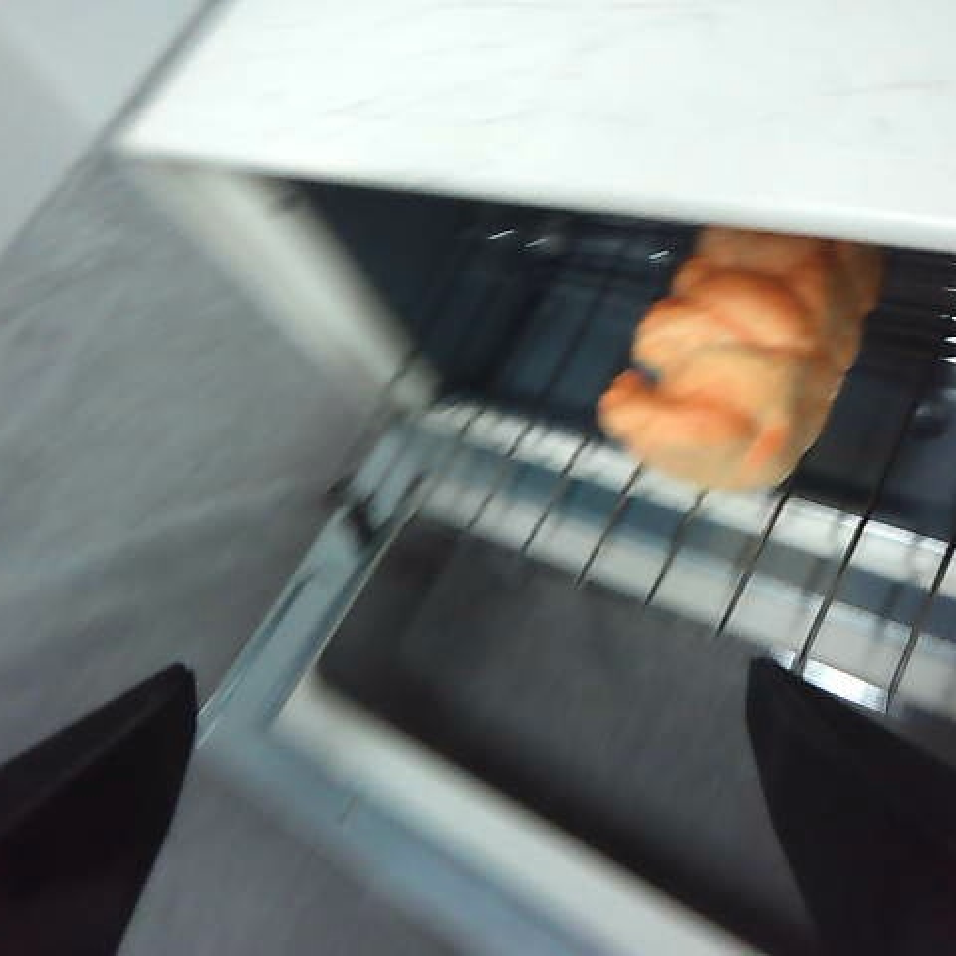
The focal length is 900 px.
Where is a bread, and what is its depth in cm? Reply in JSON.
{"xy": [743, 381], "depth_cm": 23.7}
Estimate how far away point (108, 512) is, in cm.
49.8
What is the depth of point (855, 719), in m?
0.10
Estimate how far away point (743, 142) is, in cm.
16.4
